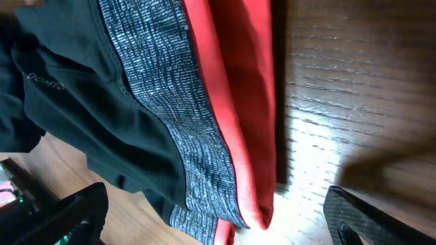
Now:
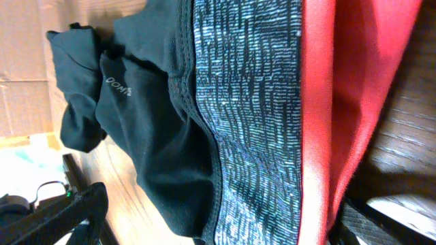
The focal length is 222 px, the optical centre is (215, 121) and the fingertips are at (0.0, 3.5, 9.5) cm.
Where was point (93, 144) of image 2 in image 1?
[33, 143]
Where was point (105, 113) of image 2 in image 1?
[36, 110]
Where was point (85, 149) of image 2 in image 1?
[25, 149]
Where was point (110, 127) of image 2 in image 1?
[46, 123]
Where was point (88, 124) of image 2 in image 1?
[19, 123]
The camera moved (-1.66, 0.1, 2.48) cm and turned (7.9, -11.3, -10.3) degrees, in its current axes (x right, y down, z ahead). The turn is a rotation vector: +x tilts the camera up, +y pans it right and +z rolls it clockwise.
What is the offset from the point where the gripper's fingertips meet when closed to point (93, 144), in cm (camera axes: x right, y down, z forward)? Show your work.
Match in image 1: (33, 143)
Lens distortion: small
With the camera's turn undone = (33, 143) rotated by (-7.9, 11.3, 10.3) degrees = (92, 144)
Parallax in x = 92 - 93 = -1 px, too small to triangulate
Estimated depth ≈ 26.7 cm
Right of the camera = (x - centre x) × depth / focal length = (93 - 215) × 26.7 / 222 = -14.7 cm
Down from the camera = (y - centre y) × depth / focal length = (144 - 121) × 26.7 / 222 = 2.8 cm
From the fingertips = (right, down, depth) - fingertips = (-14.7, 2.8, 26.7) - (0.0, 3.5, 9.5) = (-14.7, -0.7, 17.2) cm
Between the fingers? no
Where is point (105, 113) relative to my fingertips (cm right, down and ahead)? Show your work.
Match in image 1: (36, 110)
Lens distortion: small
With the camera's turn undone = (36, 110) rotated by (-7.9, 11.3, 10.3) degrees = (101, 116)
Parallax in x = 101 - 105 = -4 px, too small to triangulate
Estimated depth ≈ 20.6 cm
Right of the camera ≈ -10.4 cm
Down from the camera ≈ -0.8 cm
From the fingertips = (right, down, depth) - fingertips = (-10.4, -0.8, 20.6) - (0.0, 3.5, 9.5) = (-10.4, -4.3, 11.1) cm
Between the fingers? no
